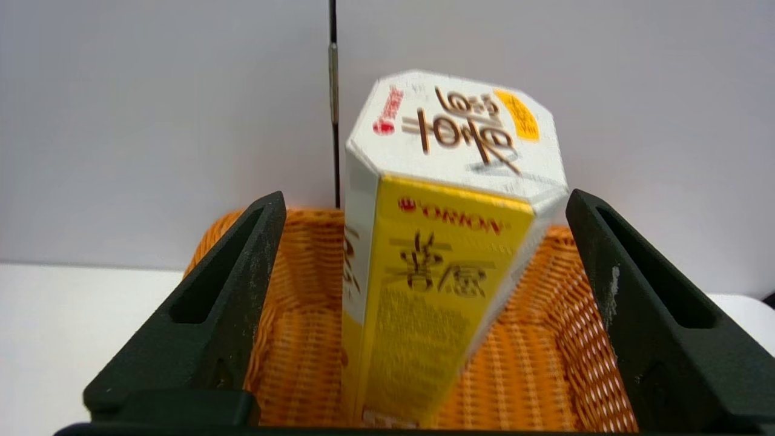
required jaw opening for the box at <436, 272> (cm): 6
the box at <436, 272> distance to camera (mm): 121
